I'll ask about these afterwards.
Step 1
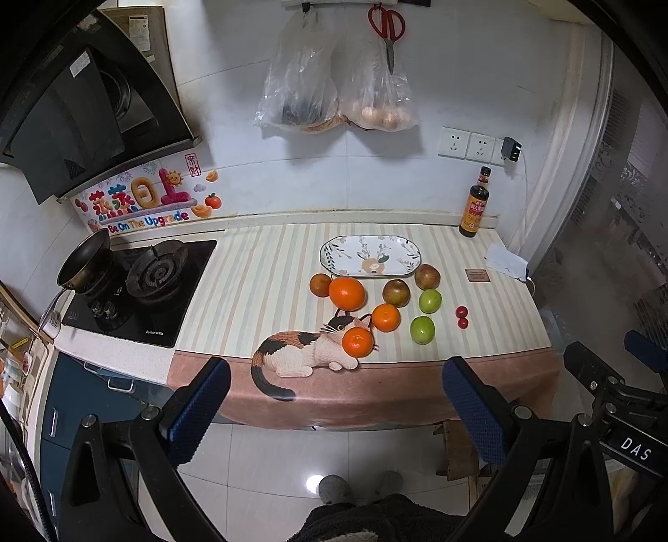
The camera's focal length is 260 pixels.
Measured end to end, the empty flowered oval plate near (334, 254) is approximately 28 centimeters.
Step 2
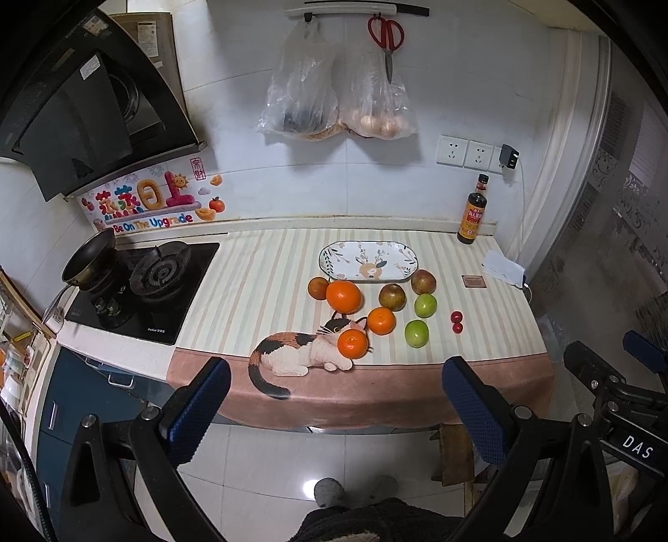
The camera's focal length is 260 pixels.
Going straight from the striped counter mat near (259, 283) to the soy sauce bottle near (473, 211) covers 67 centimeters.
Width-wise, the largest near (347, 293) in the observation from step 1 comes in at 8 centimeters.
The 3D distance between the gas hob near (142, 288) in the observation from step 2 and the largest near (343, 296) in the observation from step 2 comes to 63 centimeters.
